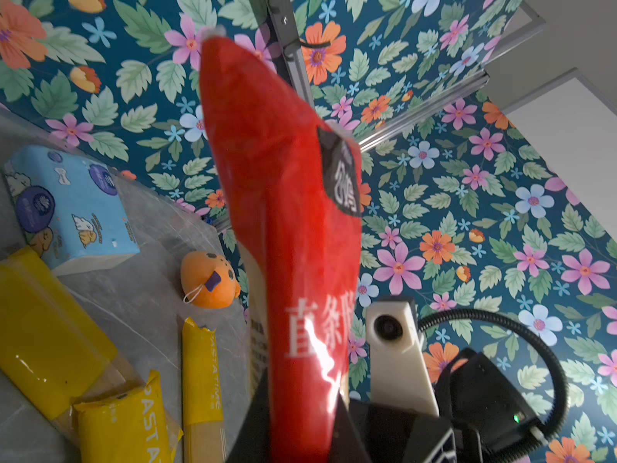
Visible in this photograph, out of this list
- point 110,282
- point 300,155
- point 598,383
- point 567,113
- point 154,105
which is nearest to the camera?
point 300,155

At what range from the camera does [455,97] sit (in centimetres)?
81.2

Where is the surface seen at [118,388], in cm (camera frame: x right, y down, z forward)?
(-21.5, 16.5, 28.1)

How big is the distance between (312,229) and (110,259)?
0.387m

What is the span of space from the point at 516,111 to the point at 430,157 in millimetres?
288

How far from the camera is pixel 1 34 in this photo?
29.3cm

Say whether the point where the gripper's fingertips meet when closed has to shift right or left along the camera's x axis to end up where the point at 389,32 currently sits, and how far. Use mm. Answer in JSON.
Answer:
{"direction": "right", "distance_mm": 166}

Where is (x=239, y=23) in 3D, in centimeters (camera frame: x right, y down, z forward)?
(-10.9, -30.3, 40.4)

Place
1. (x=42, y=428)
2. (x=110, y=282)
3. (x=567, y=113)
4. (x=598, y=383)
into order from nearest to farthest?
(x=42, y=428) → (x=110, y=282) → (x=598, y=383) → (x=567, y=113)

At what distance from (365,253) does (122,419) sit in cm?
63.5

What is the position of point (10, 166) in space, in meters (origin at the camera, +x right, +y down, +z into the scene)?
(-0.346, -0.070, 0.287)

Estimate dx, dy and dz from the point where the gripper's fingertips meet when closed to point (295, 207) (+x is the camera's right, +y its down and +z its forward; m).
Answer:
(0.001, -0.057, -0.034)

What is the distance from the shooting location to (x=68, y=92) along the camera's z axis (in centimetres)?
37.2

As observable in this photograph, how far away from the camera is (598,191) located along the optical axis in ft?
2.308

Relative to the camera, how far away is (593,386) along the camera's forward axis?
1.967 feet

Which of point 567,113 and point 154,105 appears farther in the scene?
point 567,113

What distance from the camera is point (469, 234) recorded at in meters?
0.724

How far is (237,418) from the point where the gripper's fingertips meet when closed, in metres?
0.527

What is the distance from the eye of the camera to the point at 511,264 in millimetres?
686

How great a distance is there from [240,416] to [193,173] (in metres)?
0.519

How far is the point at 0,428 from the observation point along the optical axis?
20.4 centimetres

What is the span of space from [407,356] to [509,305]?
63.2 cm

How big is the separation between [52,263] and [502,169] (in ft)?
3.193

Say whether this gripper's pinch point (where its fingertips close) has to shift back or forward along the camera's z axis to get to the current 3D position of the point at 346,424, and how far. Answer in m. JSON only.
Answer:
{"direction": "back", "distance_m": 0.028}

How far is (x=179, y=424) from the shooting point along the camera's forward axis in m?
0.373

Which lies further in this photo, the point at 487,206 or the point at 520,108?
the point at 520,108

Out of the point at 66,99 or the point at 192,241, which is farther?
the point at 192,241
